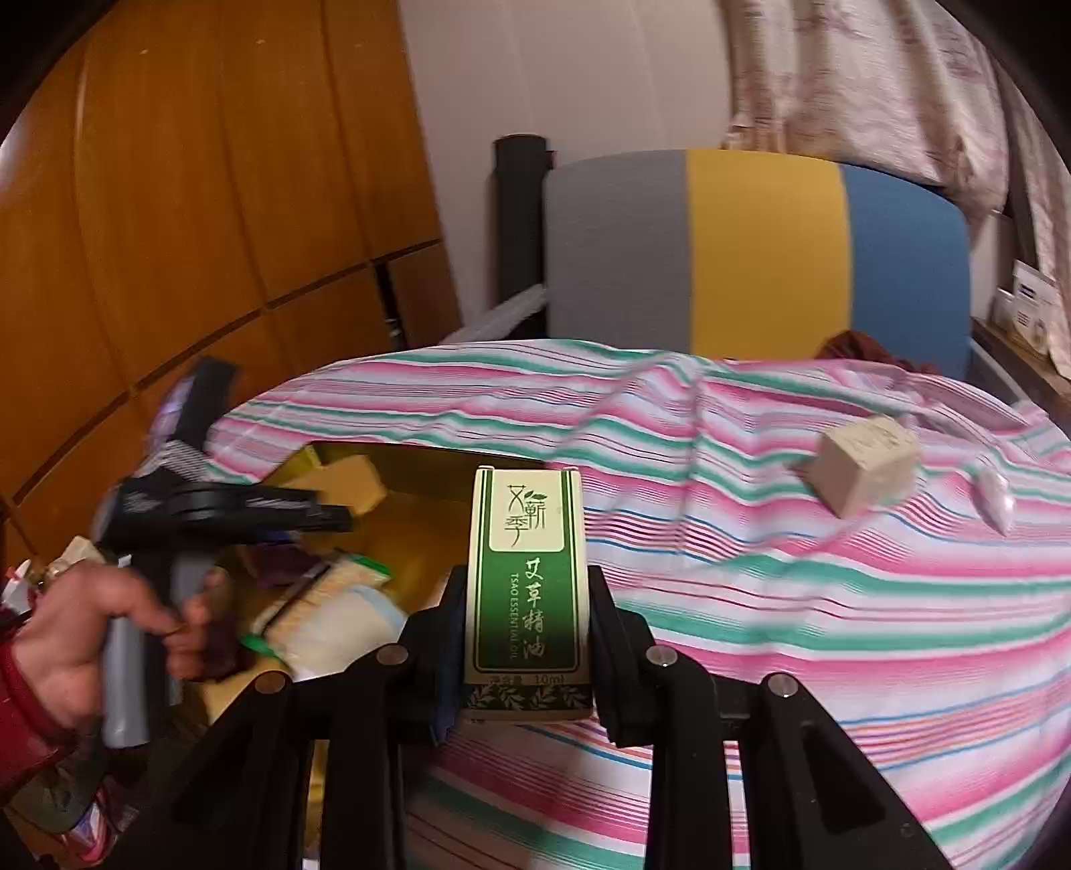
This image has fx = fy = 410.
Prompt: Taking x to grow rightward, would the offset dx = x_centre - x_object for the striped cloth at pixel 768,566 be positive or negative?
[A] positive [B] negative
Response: B

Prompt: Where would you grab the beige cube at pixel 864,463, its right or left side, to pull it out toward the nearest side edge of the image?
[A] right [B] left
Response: A

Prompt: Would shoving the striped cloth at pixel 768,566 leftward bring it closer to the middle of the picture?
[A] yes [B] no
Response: A

